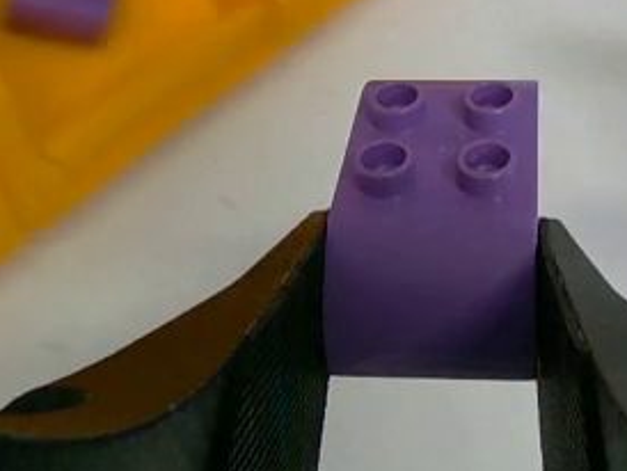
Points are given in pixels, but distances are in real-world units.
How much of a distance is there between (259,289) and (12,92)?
231 millimetres

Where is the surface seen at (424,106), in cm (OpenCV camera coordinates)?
(1.9, -2.2, 15.0)

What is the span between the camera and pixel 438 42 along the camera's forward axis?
15.69 inches

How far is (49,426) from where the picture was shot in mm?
69

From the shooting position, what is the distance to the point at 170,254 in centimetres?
34.1

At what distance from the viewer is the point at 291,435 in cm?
11.2

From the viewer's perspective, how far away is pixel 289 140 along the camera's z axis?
36.3 cm

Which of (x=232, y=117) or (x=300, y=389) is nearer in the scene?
(x=300, y=389)

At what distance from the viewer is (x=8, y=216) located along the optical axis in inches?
10.80

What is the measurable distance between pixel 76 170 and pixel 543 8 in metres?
0.251

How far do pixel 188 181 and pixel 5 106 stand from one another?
105 mm

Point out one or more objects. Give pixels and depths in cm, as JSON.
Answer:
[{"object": "purple brick", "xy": [433, 222], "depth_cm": 13.2}]

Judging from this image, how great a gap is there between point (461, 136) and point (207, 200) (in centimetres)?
21.1

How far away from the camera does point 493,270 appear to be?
0.127 m

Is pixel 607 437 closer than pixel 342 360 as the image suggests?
Yes

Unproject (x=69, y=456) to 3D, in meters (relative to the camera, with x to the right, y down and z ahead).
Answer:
(-0.013, 0.012, 0.054)

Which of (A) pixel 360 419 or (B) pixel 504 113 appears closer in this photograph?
(B) pixel 504 113

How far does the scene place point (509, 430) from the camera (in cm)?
40.7
